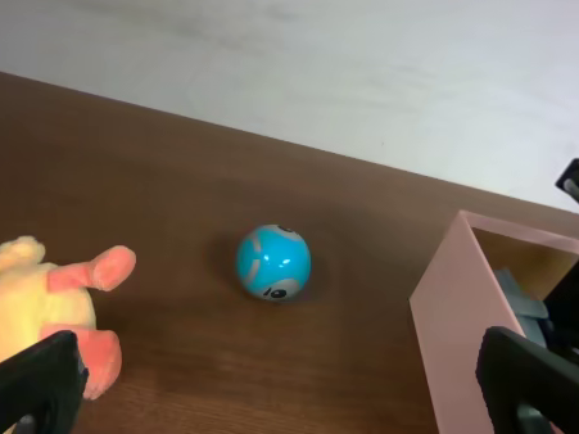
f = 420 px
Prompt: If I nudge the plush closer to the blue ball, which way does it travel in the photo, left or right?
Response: Right

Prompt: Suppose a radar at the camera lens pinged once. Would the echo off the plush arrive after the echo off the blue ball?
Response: No

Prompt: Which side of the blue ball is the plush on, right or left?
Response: Left

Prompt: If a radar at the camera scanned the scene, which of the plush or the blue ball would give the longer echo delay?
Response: The blue ball

